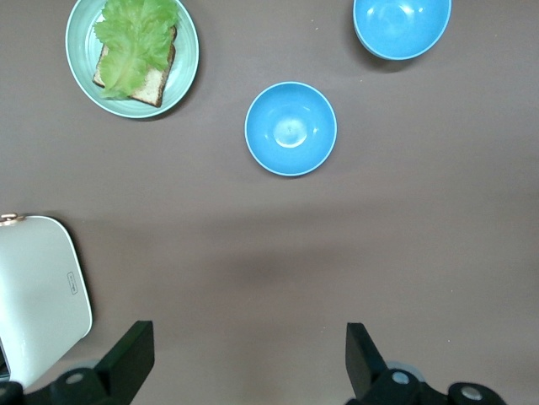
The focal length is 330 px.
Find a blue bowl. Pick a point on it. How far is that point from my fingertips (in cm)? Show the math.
Where the fingertips would meet: pixel (251, 329), depth ≈ 16.4 cm
Blue bowl: pixel (290, 121), depth ≈ 50.6 cm
Ahead = object depth − fingertip depth = 50.6 − 16.4 = 34.2 cm
Right of the fingertips ≈ 4.0 cm
Down from the fingertips ≈ -19.3 cm
Total distance = √(ahead² + right² + down²) = √(34.2² + 4.0² + (-19.3)²) = 39.5 cm
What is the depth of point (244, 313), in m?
0.580
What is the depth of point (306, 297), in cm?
57.3
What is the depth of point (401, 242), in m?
0.552
